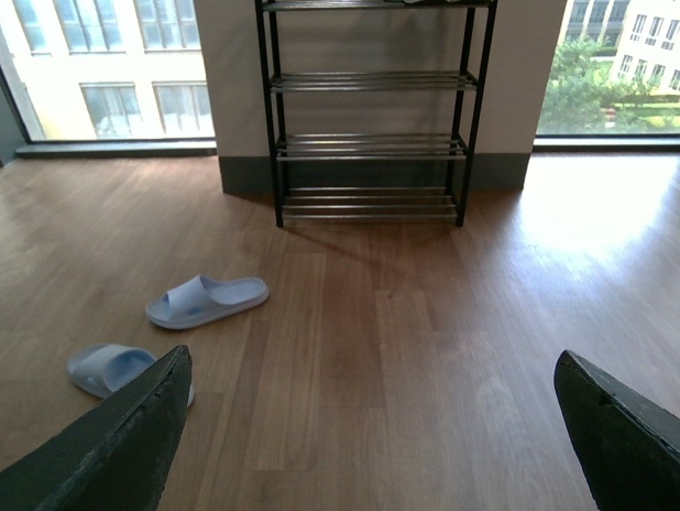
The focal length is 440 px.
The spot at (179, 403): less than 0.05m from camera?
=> no
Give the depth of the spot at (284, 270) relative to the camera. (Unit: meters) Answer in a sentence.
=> Measured from the camera, the spot at (284, 270) is 1.028m away.
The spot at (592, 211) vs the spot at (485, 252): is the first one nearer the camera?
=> no
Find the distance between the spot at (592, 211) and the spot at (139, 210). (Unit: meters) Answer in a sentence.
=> The spot at (592, 211) and the spot at (139, 210) are 1.325m apart.
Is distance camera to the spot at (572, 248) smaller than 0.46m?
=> no
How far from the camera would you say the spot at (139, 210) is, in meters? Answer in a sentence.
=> From the lens, the spot at (139, 210) is about 1.276m away.
